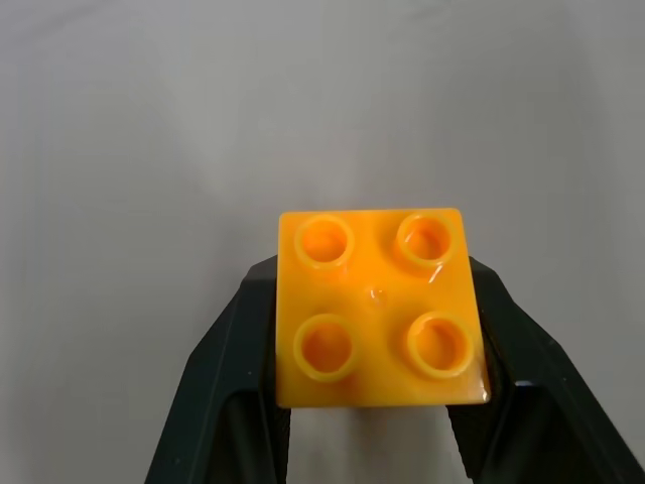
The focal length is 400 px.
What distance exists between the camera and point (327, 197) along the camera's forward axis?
12.7 centimetres

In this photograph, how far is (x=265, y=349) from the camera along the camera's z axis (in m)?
0.06

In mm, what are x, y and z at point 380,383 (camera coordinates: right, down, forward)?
(9, 22, 62)

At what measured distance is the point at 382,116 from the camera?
0.14 m

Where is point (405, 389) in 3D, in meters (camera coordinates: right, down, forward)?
(0.013, 0.023, 0.062)

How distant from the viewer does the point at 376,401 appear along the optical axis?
0.06 m

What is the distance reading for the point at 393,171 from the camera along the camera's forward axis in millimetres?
129

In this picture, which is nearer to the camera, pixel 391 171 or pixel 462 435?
pixel 462 435

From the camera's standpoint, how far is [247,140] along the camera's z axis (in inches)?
5.45

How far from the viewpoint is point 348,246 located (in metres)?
0.07

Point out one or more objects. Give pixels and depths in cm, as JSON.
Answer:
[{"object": "cube", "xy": [375, 308], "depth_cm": 6.7}]

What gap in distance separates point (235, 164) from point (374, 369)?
9.3 cm

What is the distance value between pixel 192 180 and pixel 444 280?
0.308 feet

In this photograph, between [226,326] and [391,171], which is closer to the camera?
[226,326]

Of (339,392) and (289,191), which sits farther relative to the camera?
(289,191)

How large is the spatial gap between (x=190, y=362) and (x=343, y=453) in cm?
5.0

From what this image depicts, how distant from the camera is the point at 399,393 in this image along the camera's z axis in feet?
0.20
